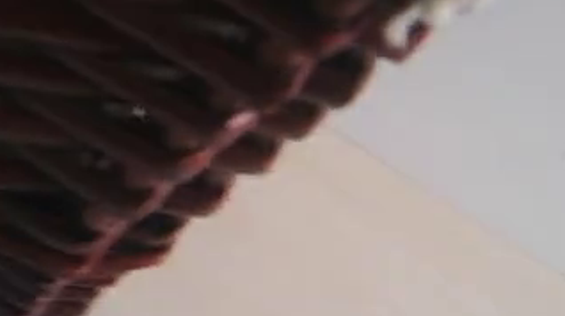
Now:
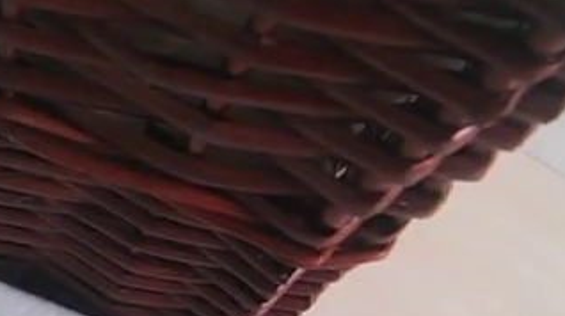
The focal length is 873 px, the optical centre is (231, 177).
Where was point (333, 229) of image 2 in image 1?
[95, 233]
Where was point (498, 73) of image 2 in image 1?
[277, 44]
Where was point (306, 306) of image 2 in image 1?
[80, 312]
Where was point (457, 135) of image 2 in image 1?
[233, 123]
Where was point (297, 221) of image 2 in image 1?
[51, 222]
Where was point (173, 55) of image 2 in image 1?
out of view
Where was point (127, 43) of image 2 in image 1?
out of view
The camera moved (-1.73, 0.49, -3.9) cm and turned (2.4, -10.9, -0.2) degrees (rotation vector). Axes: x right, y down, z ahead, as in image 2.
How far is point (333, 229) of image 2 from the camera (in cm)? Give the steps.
Match in image 1: (95, 233)
Lens distortion: small
With the camera's turn undone = (95, 233) rotated by (-2.4, 10.9, 0.2) degrees = (262, 269)
Disparity in x = 262 - 333 = -71 px
Pixels from centre = 262 - 231 = 31 px
Depth = (focal length * move right - pixels from centre * move ahead) / disparity = (873 * (-1.73) - 31 * (-3.9)) / (-71) = (-1510.29 - (-120.9)) / (-71) = -1389.39 / (-71) = 19.6 cm
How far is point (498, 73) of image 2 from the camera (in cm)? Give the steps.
Match in image 1: (277, 44)
Lens distortion: small
With the camera's turn undone = (277, 44) rotated by (-2.4, 10.9, 0.2) degrees = (447, 78)
Disparity in x = 447 - 498 = -51 px
Pixels from centre = 447 - 231 = 216 px
Depth = (focal length * move right - pixels from centre * move ahead) / disparity = (873 * (-1.73) - 216 * (-3.9)) / (-51) = (-1510.29 - (-842.4)) / (-51) = -667.89 / (-51) = 13.1 cm
